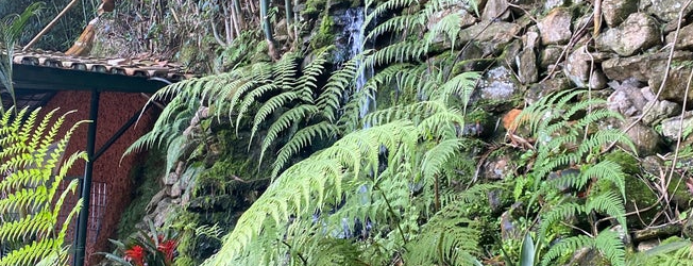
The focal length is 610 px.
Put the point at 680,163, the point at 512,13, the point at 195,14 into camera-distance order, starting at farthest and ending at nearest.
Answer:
the point at 195,14 > the point at 512,13 > the point at 680,163

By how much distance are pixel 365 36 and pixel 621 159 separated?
1.92 m

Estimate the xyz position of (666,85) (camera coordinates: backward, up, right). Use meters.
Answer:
(-2.11, 0.16, 1.12)

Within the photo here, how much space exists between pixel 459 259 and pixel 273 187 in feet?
1.53

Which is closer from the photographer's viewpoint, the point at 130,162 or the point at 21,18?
the point at 21,18

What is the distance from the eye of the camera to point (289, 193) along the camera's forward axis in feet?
4.32

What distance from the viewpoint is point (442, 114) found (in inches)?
66.4

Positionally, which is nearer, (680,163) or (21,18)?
(680,163)

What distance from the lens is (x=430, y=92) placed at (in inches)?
107

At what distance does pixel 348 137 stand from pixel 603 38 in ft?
4.48

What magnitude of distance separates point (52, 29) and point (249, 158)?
5.38 metres

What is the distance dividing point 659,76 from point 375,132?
126 centimetres

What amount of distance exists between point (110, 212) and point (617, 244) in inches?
201

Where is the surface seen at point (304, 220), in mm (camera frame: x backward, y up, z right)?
(-1574, -227, -109)

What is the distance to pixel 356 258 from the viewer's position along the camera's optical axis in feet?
4.95

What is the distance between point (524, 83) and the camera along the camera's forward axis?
2.60 m

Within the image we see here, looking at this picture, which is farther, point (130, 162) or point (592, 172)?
point (130, 162)

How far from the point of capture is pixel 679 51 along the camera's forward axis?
2136mm

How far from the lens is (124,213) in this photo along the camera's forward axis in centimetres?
559

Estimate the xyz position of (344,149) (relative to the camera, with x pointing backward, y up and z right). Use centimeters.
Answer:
(-141, -4, 0)

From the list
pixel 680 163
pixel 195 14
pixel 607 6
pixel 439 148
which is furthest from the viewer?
pixel 195 14

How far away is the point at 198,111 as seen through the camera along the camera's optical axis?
4106mm

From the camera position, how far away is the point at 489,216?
219 centimetres
